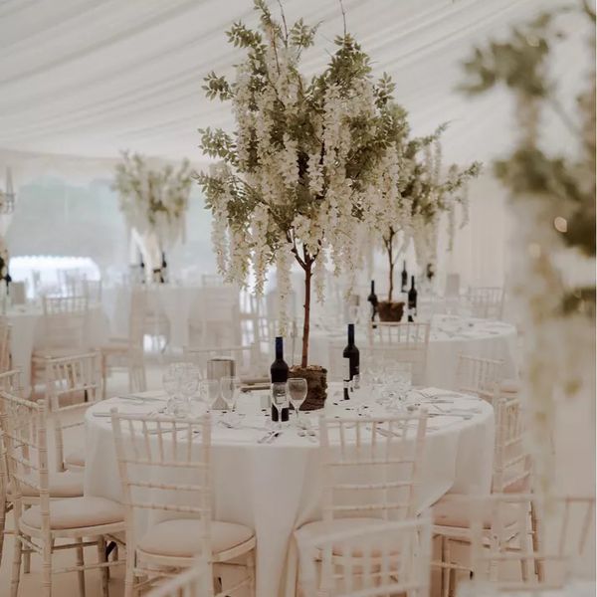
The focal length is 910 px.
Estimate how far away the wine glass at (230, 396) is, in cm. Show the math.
Edge pixels: (230, 377), (232, 411)
Actual size ≈ 14.7 cm
Size in pixels = √((232 - 230)² + (411 - 377)²) = 34 px
Distance from the camera = focal length · actual size / size in pixels = 910 · 14.7 / 34 = 393.4 cm
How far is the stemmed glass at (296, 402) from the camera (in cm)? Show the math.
Edge pixels: (297, 377), (297, 425)
Actual size ≈ 19.3 cm
Size in pixels = 425 - 377 = 48 px
Distance from the camera = focal length · actual size / size in pixels = 910 · 19.3 / 48 = 365.9 cm
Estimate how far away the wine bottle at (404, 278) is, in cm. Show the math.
Edge pixels: (405, 261), (403, 292)
Actual size ≈ 30.4 cm
Size in pixels = √((405 - 403)² + (292 - 261)²) = 31 px
Distance from the camera = focal length · actual size / size in pixels = 910 · 30.4 / 31 = 892.4 cm
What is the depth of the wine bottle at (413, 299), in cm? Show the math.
Edge pixels: (413, 275), (411, 321)
Actual size ≈ 37.2 cm
Size in pixels = √((413 - 411)² + (321 - 275)²) = 46 px
Distance from the camera = focal length · actual size / size in pixels = 910 · 37.2 / 46 = 735.9 cm
